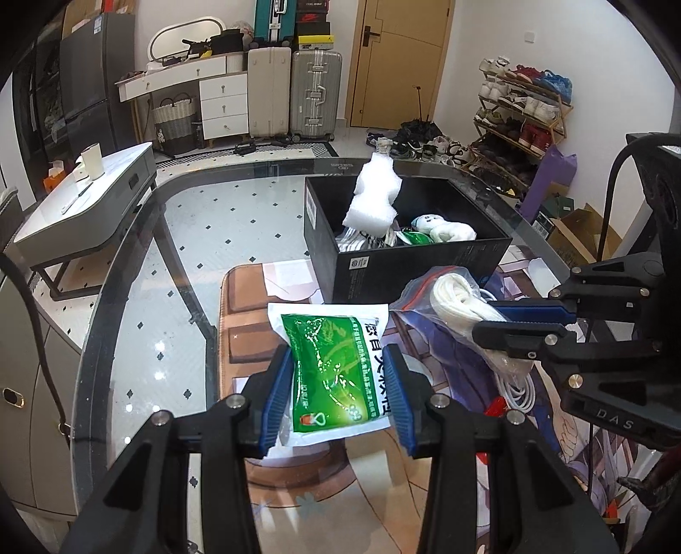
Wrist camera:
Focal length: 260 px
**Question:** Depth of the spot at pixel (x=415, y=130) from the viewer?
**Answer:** Somewhere near 197 centimetres.

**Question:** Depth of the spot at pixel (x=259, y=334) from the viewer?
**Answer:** Somewhere near 20 centimetres.

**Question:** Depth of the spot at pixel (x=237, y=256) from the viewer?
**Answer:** Somewhere near 27 centimetres.

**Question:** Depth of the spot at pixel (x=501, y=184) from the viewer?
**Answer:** Somewhere near 98 centimetres.

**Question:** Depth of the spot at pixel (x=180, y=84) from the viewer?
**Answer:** Somewhere near 121 centimetres.

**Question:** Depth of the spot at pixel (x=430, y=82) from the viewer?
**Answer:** Somewhere near 184 centimetres.

